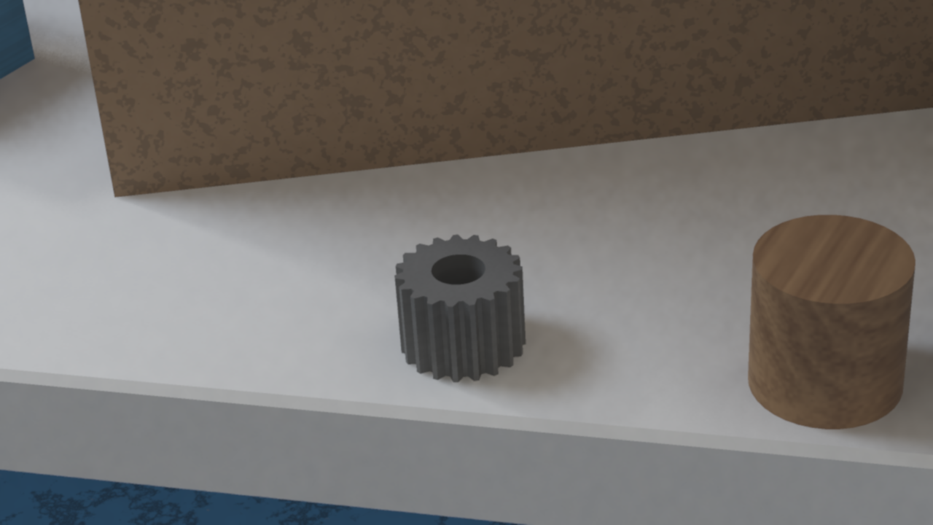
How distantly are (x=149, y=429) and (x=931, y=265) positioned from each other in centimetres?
18.1

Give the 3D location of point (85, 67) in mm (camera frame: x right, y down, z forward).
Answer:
(-109, -56, 533)

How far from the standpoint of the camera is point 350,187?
47.1 centimetres

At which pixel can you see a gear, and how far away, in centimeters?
(461,308), 39.3 centimeters

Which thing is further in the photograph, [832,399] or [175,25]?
[175,25]

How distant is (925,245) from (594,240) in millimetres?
77

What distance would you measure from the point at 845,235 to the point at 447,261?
8.5cm

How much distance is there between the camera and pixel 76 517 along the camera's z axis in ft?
4.225

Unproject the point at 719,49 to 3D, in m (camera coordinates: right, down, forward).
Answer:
(0.064, -0.054, 0.471)

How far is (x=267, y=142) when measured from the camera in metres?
0.469

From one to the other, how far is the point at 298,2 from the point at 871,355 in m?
0.165

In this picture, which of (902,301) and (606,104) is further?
(606,104)

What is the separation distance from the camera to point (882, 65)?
0.480 m

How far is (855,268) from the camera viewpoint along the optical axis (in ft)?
1.227

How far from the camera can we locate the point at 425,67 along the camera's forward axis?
0.463 meters

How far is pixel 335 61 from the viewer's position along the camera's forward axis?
0.459m

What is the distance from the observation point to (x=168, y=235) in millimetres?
457

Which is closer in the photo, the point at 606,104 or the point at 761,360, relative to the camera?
the point at 761,360
